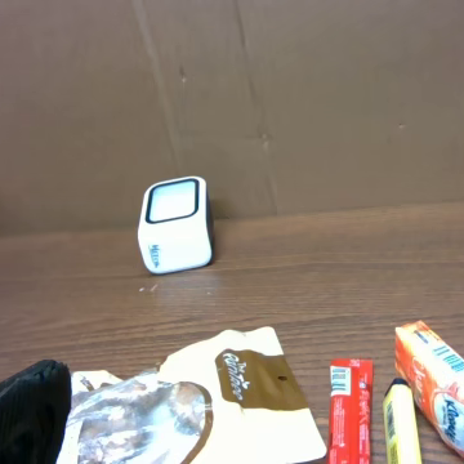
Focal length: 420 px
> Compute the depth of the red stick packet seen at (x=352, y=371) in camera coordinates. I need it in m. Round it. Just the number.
0.33
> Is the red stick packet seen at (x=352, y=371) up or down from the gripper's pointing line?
down
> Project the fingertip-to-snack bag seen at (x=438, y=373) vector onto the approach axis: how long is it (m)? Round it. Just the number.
0.13
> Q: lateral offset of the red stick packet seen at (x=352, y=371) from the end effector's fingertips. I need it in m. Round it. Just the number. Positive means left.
-0.06
